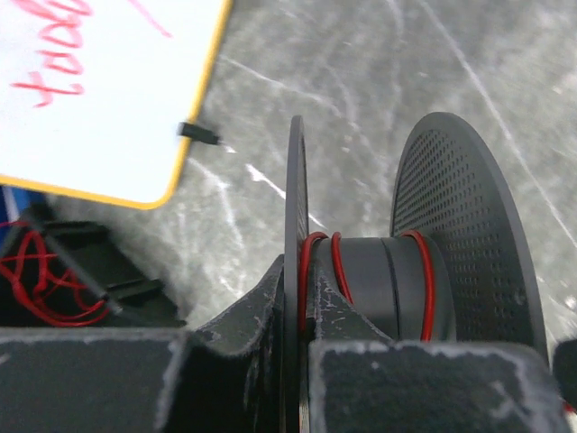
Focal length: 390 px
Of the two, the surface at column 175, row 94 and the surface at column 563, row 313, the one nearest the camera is the surface at column 563, row 313.
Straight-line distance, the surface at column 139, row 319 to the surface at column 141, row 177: 13.0 centimetres.
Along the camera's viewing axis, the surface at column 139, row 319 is 35.7 centimetres out.
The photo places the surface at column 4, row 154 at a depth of 31.5 centimetres.
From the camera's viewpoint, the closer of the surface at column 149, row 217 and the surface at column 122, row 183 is the surface at column 122, row 183.
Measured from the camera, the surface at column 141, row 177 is 37.4 centimetres away.
